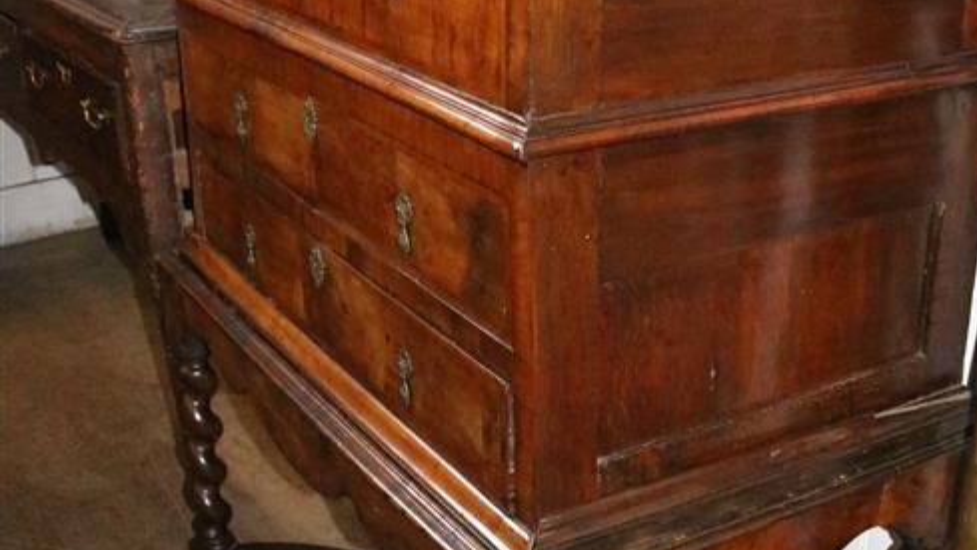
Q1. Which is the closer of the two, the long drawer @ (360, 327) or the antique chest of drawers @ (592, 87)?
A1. antique chest of drawers

